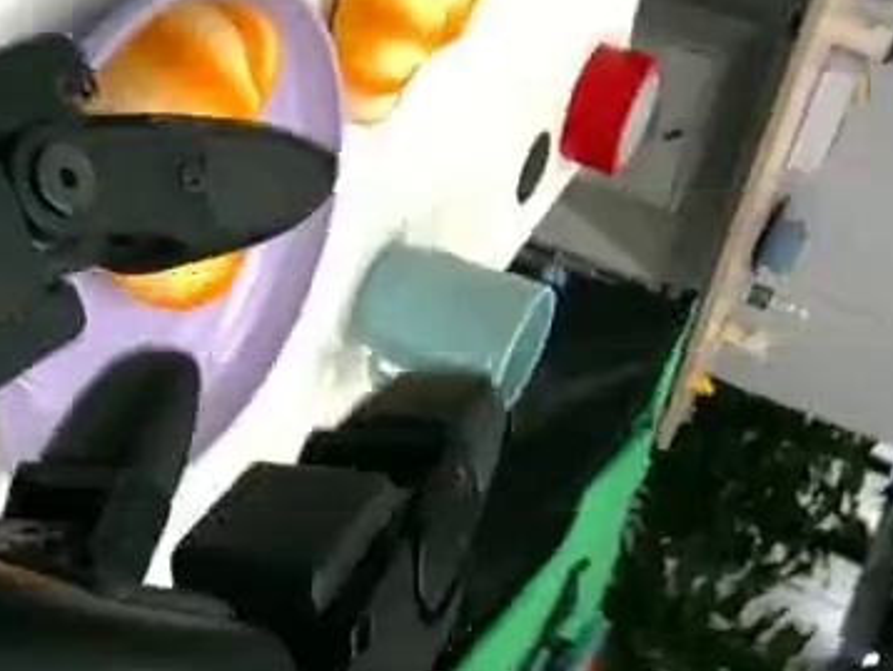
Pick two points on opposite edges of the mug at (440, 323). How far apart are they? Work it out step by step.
Actual size ≈ 11.6 cm
Opposite edges: (357, 296), (540, 355)
Apparent size = √((540 − 357)² + (355 − 296)²) = 192 px
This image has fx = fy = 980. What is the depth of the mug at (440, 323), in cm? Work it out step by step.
Depth = focal length × actual size / apparent size = 980 × 11.6 / 192 = 59.2 cm
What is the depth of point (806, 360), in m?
2.623
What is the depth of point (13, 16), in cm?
27.3
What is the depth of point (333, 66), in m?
0.378
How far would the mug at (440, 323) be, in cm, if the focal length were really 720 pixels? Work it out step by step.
Depth = focal length × actual size / apparent size = 720 × 11.6 / 192 = 43.5 cm
